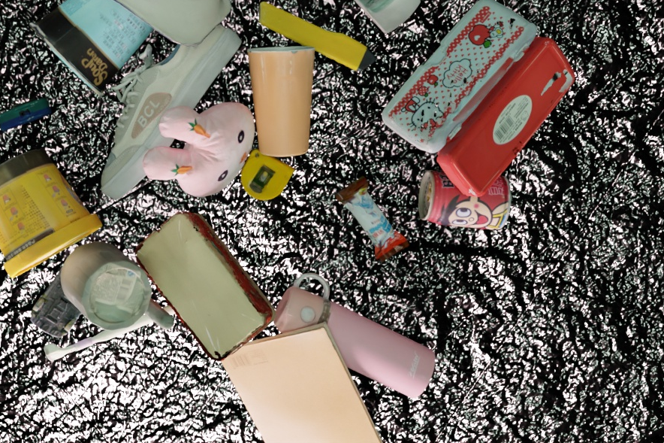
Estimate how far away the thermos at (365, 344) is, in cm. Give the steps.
Edges: (283, 295), (432, 375)
True size across the line of sight ≈ 21.0 cm
Size in the image = √((432 - 283)² + (375 - 295)²) = 169 px
Focal length ≈ 690 px
Distance from the camera = focal length × true size / size in the image = 690 × 21.0 / 169 = 85.7 cm
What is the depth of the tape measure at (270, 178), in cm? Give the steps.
Edges: (243, 167), (284, 188)
True size across the line of sight ≈ 5.7 cm
Size in the image = √((284 - 243)² + (188 - 167)²) = 46 px
Distance from the camera = focal length × true size / size in the image = 690 × 5.7 / 46 = 85.5 cm
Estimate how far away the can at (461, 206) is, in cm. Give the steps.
Edges: (418, 196), (510, 204)
True size across the line of sight ≈ 11.1 cm
Size in the image = √((510 - 418)² + (204 - 196)²) = 92 px
Distance from the camera = focal length × true size / size in the image = 690 × 11.1 / 92 = 83.2 cm
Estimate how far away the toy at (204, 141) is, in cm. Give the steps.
Edges: (145, 153), (249, 153)
True size across the line of sight ≈ 11.7 cm
Size in the image = 249 - 145 = 104 px
Distance from the camera = focal length × true size / size in the image = 690 × 11.7 / 104 = 77.6 cm
